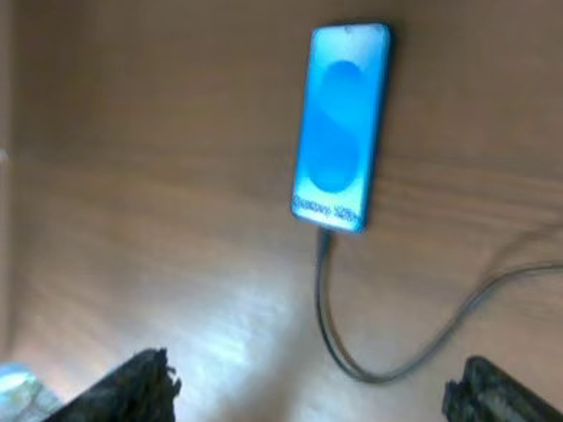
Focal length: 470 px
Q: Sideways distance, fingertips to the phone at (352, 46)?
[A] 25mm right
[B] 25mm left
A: A
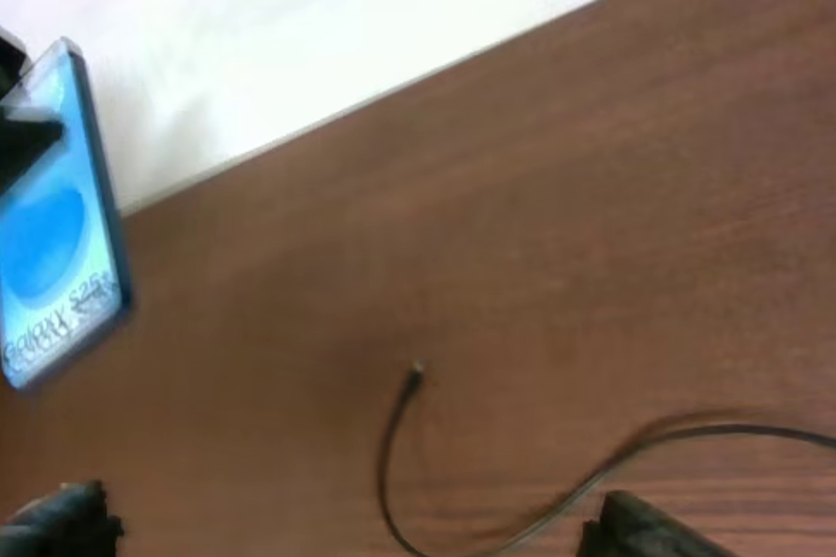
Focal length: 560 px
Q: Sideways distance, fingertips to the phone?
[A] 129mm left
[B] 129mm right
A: A
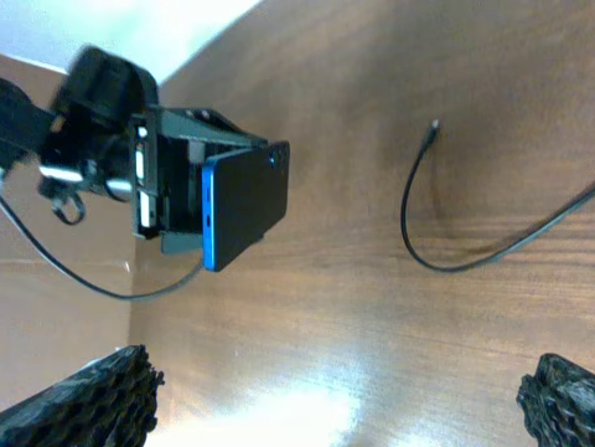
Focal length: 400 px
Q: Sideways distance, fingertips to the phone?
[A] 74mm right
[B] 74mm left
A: B
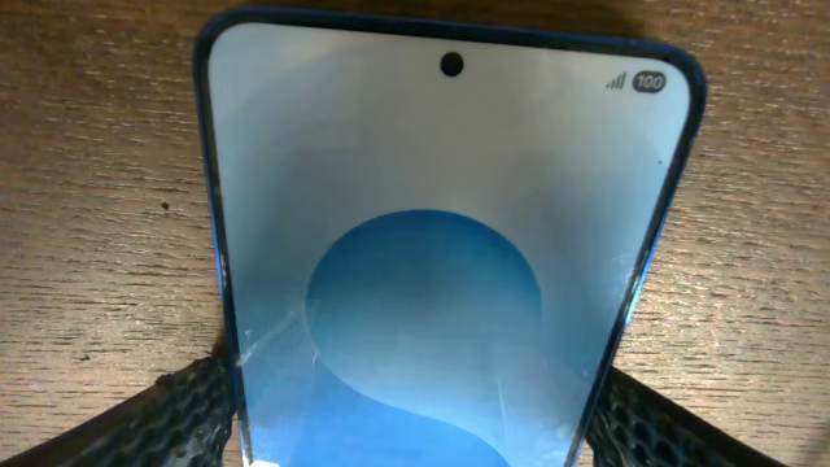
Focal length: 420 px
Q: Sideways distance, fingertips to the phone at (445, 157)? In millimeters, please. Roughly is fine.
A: 6mm right.
